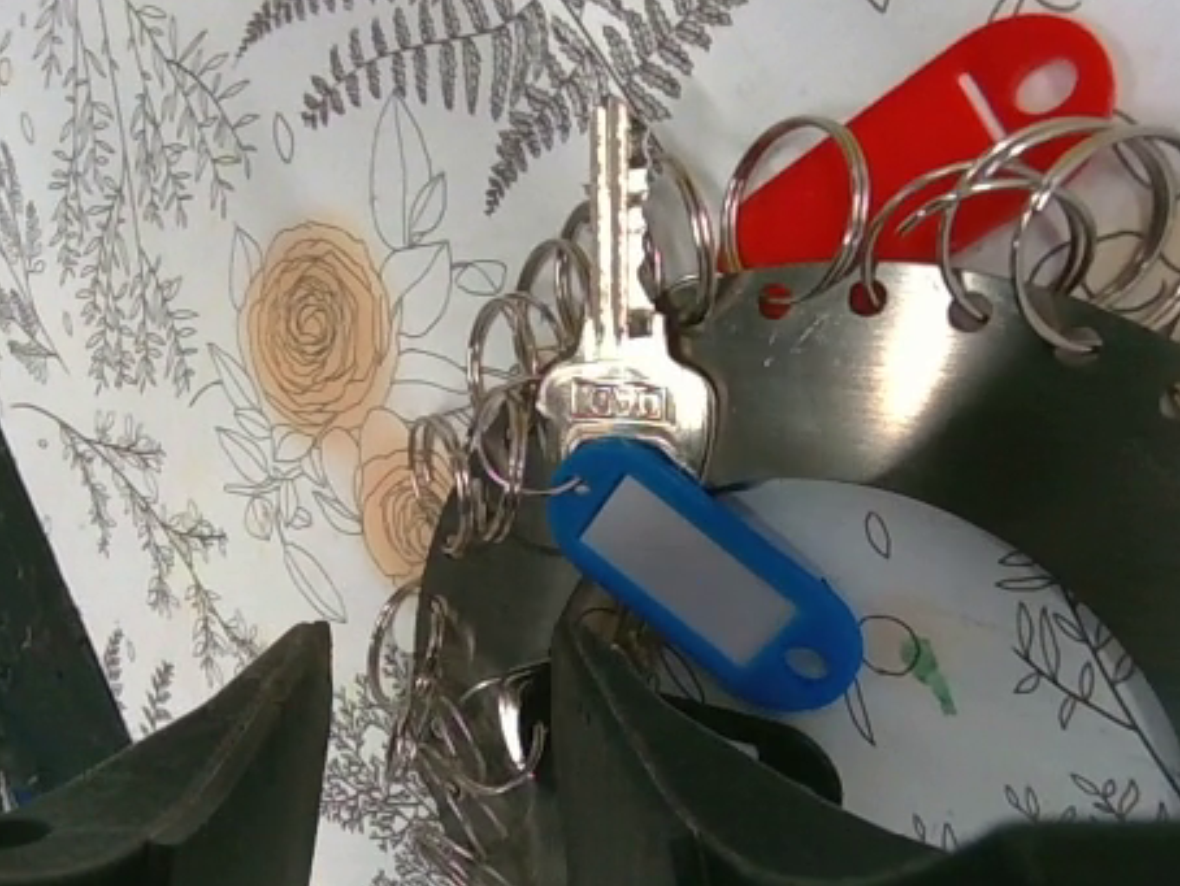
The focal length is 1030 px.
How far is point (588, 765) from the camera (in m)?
0.109
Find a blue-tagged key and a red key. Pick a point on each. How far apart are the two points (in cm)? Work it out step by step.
Blue-tagged key: at (674, 552), depth: about 14.0 cm
Red key: at (947, 113), depth: about 11.7 cm
Offset across the image: about 5.8 cm
Depth offset = 14.0 - 11.7 = 2.3 cm
Distance = sqrt(offset across the image^2 + depth offset^2) = sqrt(5.8^2 + 2.3^2) = 6.2 cm
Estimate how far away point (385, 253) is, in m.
0.177
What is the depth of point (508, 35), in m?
0.155
